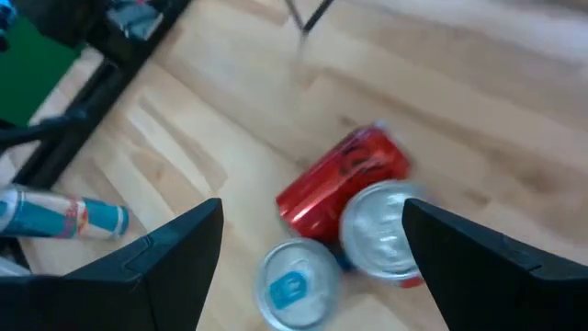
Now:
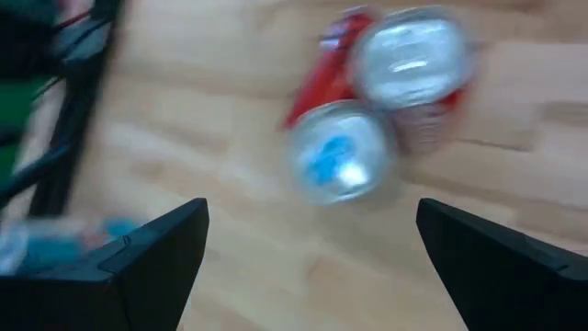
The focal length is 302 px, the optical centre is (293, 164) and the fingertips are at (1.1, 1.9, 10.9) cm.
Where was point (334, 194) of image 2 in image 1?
[277, 321]
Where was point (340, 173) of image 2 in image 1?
[288, 306]
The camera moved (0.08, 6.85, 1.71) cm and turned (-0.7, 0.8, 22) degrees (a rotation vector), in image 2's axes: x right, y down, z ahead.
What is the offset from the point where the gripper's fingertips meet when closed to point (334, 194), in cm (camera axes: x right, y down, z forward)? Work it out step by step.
In image 1: (277, 321)
Lens distortion: small
Corrected for the turn = (277, 321) rotated by (0.7, -0.8, -22) degrees = (332, 312)
Disparity in y = 312 - 194 = 118 px
Pixels from centre = 312 - 164 = 148 px
Depth = (focal length × move down - pixels from centre × move ahead) / disparity = (302 × 6.85 - 148 × 1.71) / 118 = (2068.7 - 253.08) / 118 = 1815.62 / 118 = 15.4 cm
Right of the camera = (x - centre x) × depth / focal length = (334 - 293) × 15.4 / 302 = 2.1 cm
Down from the camera = (y - centre y) × depth / focal length = (194 - 164) × 15.4 / 302 = 1.5 cm
From the fingertips = (right, down, depth) - fingertips = (2.1, 1.5, 15.4) - (1.1, 1.9, 10.9) = (1.0, -0.4, 4.5) cm
If I closed now, would that point be between the fingertips? no
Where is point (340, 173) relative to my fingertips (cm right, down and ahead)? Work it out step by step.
In image 1: (288, 306)
Lens distortion: small
Corrected for the turn = (288, 306) rotated by (0.7, -0.8, -22) degrees = (336, 294)
Disparity in y = 294 - 173 = 121 px
Pixels from centre = 294 - 164 = 130 px
Depth = (focal length × move down - pixels from centre × move ahead) / disparity = (302 × 6.85 - 130 × 1.71) / 121 = (2068.7 - 222.3) / 121 = 1846.4 / 121 = 15.3 cm
Right of the camera = (x - centre x) × depth / focal length = (340 - 293) × 15.3 / 302 = 2.4 cm
Down from the camera = (y - centre y) × depth / focal length = (173 - 164) × 15.3 / 302 = 0.5 cm
From the fingertips = (right, down, depth) - fingertips = (2.4, 0.5, 15.3) - (1.1, 1.9, 10.9) = (1.3, -1.4, 4.4) cm
If I closed now, would that point be between the fingertips? no
